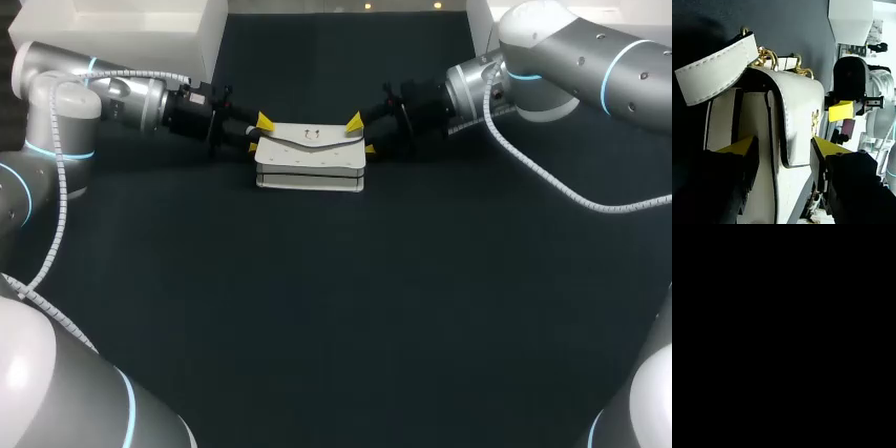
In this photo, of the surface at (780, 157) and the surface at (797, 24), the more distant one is the surface at (797, 24).
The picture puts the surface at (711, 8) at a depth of 9.9 cm.
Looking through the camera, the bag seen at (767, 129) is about 11.1 cm away.
